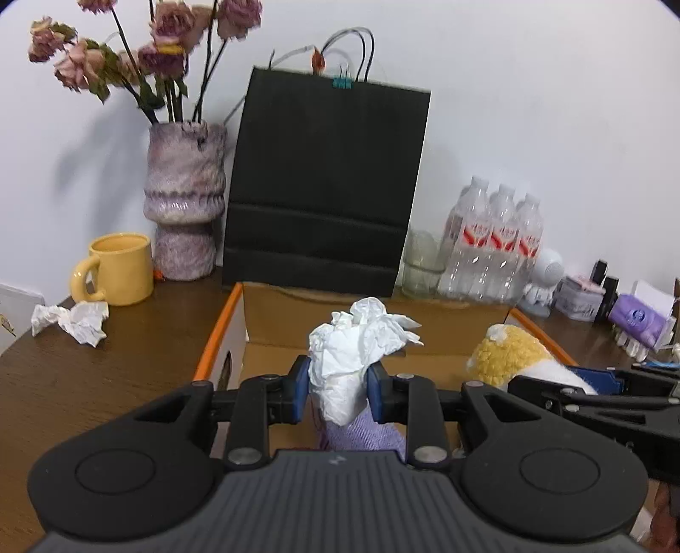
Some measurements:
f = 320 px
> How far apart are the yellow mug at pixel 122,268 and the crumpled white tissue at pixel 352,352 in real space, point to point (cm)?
35 centimeters
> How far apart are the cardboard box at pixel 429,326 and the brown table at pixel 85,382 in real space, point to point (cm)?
37 centimeters
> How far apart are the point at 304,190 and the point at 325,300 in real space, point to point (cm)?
17 centimeters
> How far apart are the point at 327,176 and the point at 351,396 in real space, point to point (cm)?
34 centimeters
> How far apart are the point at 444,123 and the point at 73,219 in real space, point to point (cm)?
77 centimeters
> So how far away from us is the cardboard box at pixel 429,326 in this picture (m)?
0.35 meters
